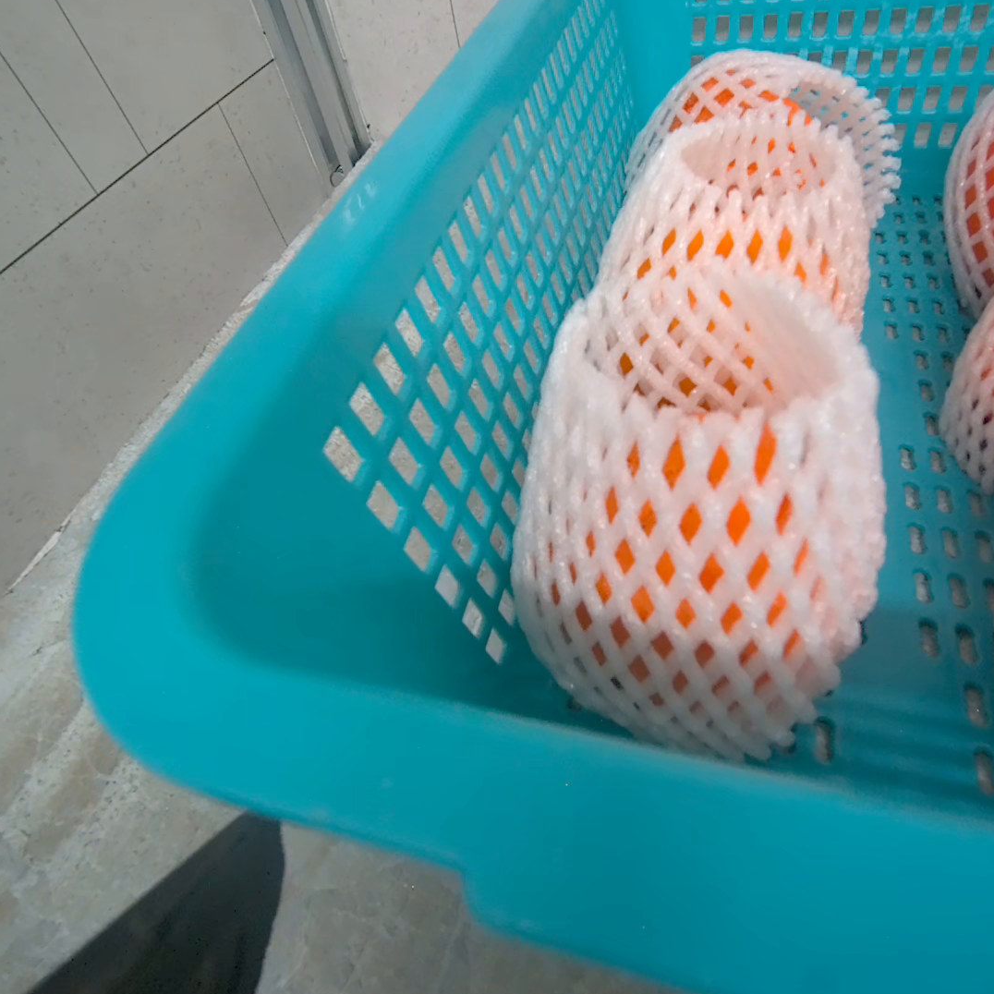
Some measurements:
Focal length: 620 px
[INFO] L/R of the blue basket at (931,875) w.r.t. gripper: right
